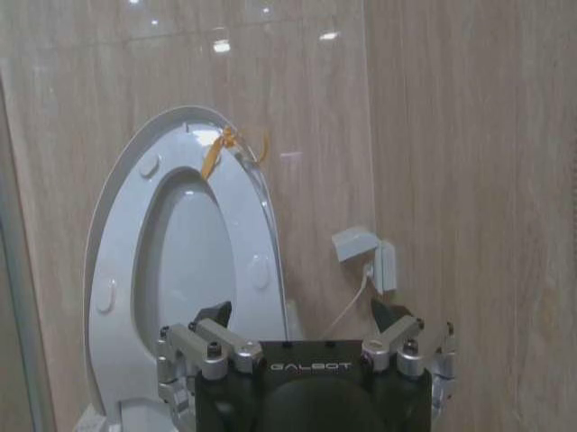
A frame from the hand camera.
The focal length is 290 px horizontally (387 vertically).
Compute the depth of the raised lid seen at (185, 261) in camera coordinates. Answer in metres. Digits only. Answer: 0.620
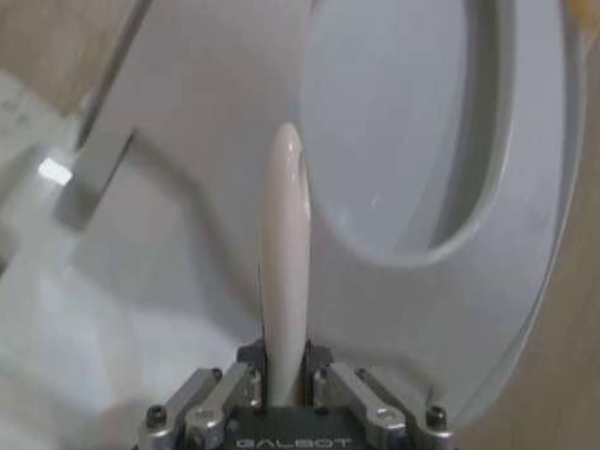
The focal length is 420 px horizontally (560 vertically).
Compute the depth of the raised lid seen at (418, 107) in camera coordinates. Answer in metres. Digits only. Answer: 0.412
